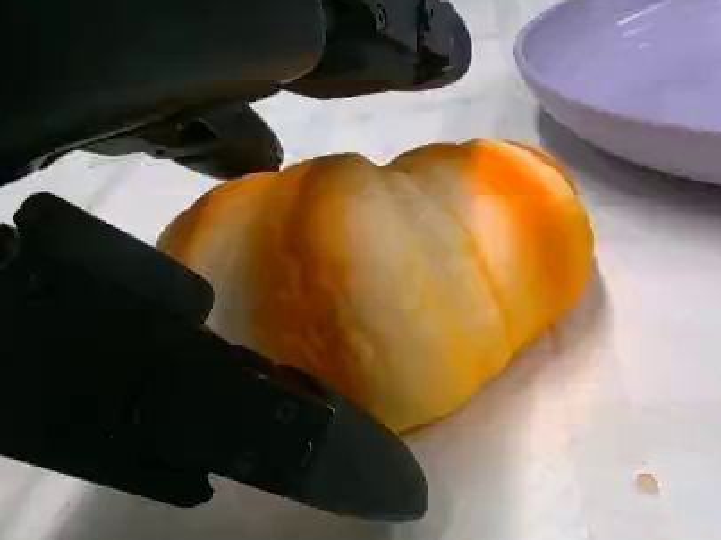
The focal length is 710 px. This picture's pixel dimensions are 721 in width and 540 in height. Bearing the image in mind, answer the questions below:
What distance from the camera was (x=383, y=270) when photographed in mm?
126

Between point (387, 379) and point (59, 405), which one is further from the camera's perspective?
point (387, 379)

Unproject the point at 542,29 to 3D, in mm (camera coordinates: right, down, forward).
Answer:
(69, -91, 266)

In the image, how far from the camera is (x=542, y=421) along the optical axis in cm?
14.0

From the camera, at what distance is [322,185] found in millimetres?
130

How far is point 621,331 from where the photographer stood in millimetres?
157

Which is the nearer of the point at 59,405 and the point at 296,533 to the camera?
the point at 59,405

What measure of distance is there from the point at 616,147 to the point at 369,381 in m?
0.111

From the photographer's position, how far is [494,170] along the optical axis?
147 mm

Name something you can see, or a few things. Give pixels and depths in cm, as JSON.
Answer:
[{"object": "bread", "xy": [390, 272], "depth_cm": 12.6}]

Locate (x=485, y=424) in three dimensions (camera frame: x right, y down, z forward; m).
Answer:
(0.025, 0.031, 0.142)

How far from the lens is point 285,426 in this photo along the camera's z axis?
100 mm

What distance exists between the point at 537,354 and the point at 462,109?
0.150 metres

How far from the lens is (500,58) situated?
323 mm

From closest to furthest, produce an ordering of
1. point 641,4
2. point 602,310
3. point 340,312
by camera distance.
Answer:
point 340,312, point 602,310, point 641,4

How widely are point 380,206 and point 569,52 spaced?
0.176 m

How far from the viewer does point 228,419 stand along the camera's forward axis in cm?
9.6

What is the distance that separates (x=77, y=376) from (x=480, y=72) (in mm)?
262
